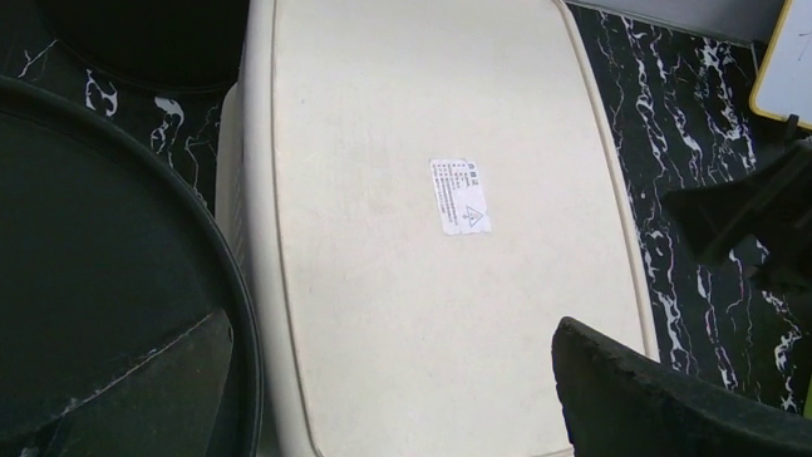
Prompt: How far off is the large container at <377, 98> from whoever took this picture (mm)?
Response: I'd estimate 321mm.

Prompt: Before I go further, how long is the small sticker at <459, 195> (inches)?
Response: Roughly 1.8in at its longest.

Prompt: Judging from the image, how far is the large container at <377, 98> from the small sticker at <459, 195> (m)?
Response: They're about 0.075m apart.

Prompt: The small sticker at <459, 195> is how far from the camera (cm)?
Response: About 31.9cm.

